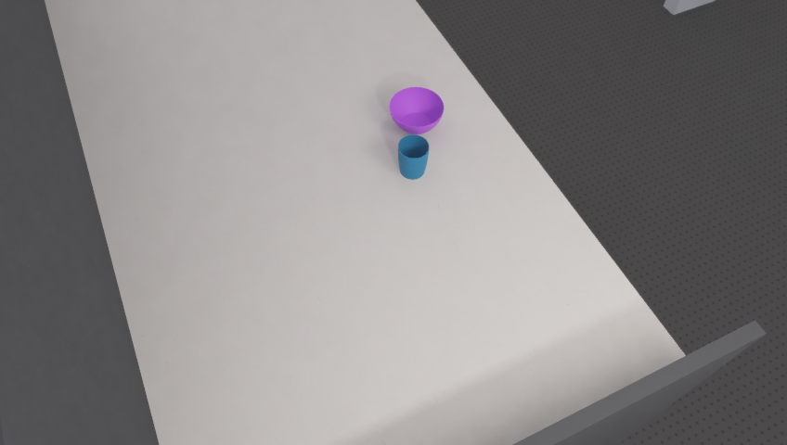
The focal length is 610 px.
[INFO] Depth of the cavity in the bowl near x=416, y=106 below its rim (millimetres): 45
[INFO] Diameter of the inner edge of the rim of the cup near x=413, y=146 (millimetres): 52
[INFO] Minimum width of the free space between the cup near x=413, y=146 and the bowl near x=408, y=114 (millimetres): 27
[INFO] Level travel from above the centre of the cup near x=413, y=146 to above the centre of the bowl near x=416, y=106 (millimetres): 104
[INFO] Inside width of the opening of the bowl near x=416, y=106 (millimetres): 98
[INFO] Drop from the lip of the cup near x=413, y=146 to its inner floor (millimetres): 59
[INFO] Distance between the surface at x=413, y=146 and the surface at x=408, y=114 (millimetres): 105
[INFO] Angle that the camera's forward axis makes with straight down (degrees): 33
